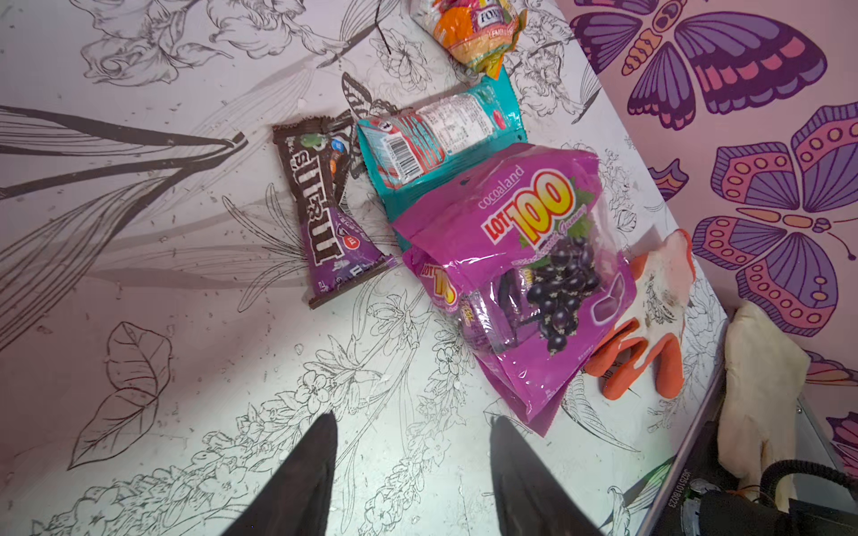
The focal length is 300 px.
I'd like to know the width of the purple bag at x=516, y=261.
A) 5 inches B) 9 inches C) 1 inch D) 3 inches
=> A)
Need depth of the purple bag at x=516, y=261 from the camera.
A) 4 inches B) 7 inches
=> B)
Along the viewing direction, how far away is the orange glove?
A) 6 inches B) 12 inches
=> B)
